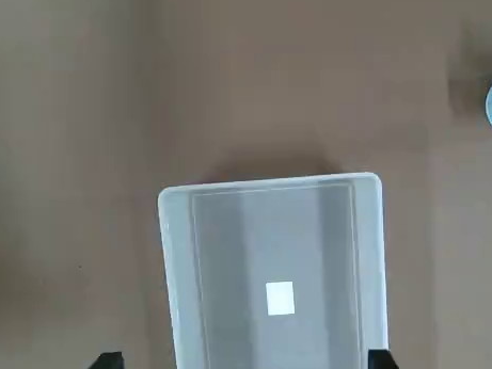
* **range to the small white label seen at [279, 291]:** 54.9 cm.
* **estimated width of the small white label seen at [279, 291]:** 3.4 cm.
